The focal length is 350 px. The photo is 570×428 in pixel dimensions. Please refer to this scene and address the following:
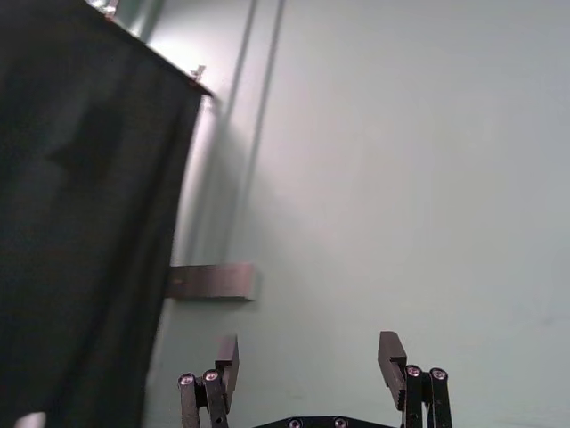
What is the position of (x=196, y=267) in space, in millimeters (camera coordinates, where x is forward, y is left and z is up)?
(890, 224, -133)

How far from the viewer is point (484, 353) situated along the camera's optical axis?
1.936 feet

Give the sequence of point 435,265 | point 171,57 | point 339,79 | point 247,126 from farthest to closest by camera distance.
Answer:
1. point 171,57
2. point 247,126
3. point 339,79
4. point 435,265

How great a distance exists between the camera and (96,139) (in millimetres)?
905

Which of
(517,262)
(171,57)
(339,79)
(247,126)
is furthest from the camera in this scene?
(171,57)

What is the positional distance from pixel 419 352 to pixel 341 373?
0.503ft

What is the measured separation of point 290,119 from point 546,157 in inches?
24.57

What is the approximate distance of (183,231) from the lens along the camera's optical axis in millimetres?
1035

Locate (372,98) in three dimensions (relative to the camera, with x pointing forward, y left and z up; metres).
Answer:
(0.914, -0.230, 0.304)

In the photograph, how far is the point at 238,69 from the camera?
123.3 cm

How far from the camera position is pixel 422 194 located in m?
0.750

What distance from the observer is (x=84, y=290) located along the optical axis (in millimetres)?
821

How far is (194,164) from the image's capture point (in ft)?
3.740

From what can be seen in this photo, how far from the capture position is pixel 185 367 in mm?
847

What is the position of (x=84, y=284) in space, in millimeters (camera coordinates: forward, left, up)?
(823, 474, -166)

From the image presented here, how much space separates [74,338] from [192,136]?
0.661m

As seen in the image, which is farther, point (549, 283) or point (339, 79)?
point (339, 79)

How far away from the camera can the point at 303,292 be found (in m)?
0.789

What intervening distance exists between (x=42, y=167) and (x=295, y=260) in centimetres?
62.5

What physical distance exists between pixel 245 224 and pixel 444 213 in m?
0.491

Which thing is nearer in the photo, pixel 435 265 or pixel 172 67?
pixel 435 265

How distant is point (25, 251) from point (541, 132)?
3.601ft

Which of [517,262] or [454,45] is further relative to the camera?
[454,45]
